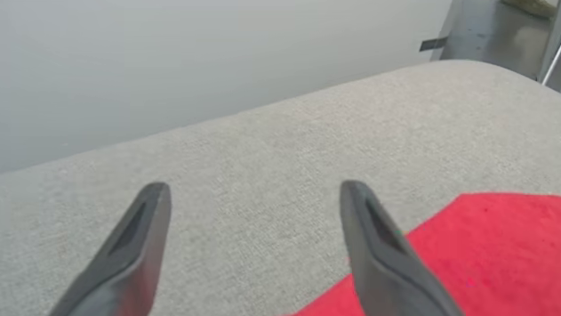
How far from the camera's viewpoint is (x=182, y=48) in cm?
54.1

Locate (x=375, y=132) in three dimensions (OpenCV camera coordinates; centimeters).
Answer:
(8.7, -2.4, 41.5)

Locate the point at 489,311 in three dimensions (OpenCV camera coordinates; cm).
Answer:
(9.8, 7.3, 21.2)

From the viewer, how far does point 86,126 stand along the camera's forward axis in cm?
53.5

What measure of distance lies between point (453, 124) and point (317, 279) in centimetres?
26.1

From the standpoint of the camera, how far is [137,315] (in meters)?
0.078

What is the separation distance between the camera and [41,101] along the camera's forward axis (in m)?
0.484

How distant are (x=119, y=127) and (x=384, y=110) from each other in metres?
0.336

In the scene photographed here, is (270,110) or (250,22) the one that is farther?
(250,22)

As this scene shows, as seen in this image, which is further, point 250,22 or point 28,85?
point 250,22

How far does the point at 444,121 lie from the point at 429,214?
15.4 centimetres

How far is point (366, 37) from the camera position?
70.4 cm

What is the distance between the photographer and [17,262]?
238mm

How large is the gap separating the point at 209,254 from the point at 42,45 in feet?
1.103

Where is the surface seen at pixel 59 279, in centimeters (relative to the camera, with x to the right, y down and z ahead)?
(-12.5, 6.9, 23.2)

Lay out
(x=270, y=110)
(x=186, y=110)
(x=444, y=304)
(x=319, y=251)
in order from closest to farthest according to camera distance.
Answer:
(x=444, y=304)
(x=319, y=251)
(x=270, y=110)
(x=186, y=110)

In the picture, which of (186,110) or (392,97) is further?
(186,110)

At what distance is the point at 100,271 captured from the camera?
7.4cm

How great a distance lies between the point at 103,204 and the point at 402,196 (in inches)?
8.64

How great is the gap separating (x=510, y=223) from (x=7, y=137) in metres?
0.514

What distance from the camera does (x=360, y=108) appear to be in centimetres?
45.5

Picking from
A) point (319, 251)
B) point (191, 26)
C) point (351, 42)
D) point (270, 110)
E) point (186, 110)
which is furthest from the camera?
point (351, 42)

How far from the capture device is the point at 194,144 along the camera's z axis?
36.5 cm
